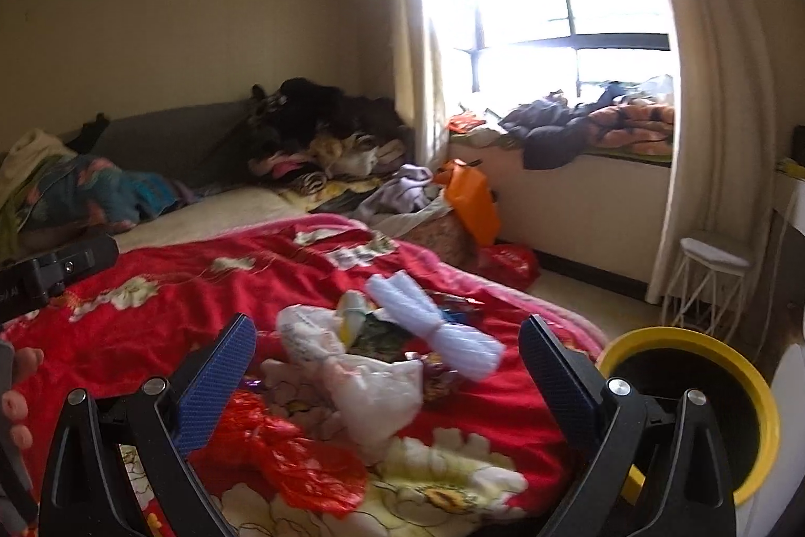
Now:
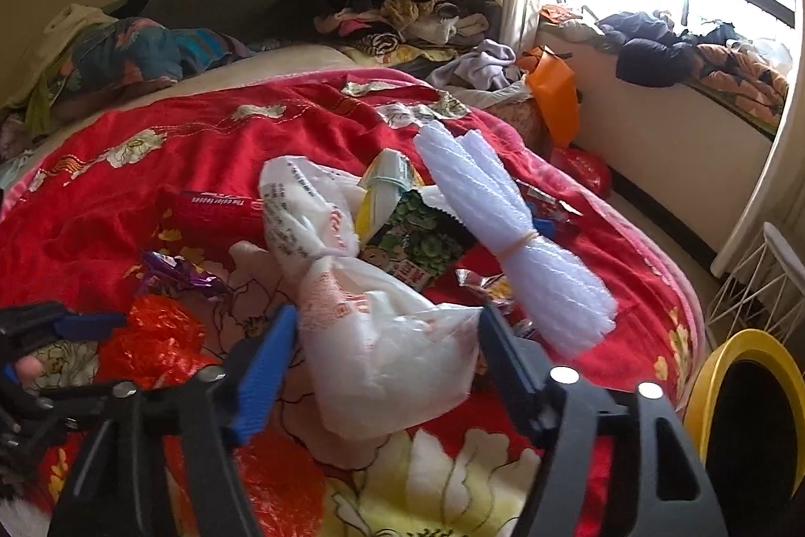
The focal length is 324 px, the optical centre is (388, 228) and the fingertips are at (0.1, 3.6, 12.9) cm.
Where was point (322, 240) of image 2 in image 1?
[325, 349]
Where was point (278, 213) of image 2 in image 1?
[295, 340]
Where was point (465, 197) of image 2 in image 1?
[399, 312]
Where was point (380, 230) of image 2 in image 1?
[357, 339]
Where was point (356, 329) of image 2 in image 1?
[356, 382]
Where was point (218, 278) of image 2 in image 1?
[261, 381]
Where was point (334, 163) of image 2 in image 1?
[308, 302]
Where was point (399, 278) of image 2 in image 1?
[371, 358]
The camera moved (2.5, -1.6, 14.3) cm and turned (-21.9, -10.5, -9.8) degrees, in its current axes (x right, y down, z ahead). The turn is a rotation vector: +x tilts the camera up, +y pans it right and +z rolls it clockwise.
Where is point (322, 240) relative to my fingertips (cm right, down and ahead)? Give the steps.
Match in image 1: (325, 349)
Lens distortion: too large to triangulate
Depth: about 15.3 cm
Right of the camera = (x - centre x) * depth / focal length = (322 - 388) * 15.3 / 324 = -3.1 cm
Down from the camera = (y - centre y) * depth / focal length = (240 - 228) * 15.3 / 324 = 0.6 cm
Offset = (right, down, depth) - fingertips = (-3.1, 0.6, 15.3) - (0.1, 3.6, 12.9) = (-3.2, -3.0, 2.4) cm
Between the fingers? no
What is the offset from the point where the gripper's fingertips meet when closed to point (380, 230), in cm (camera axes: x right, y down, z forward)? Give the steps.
Match in image 1: (357, 339)
Lens distortion: too large to triangulate
Depth: about 18.9 cm
Right of the camera = (x - centre x) * depth / focal length = (380 - 388) * 18.9 / 324 = -0.5 cm
Down from the camera = (y - centre y) * depth / focal length = (230 - 228) * 18.9 / 324 = 0.1 cm
Offset = (right, down, depth) - fingertips = (-0.5, 0.1, 18.9) - (0.1, 3.6, 12.9) = (-0.6, -3.5, 6.0) cm
Between the fingers? no
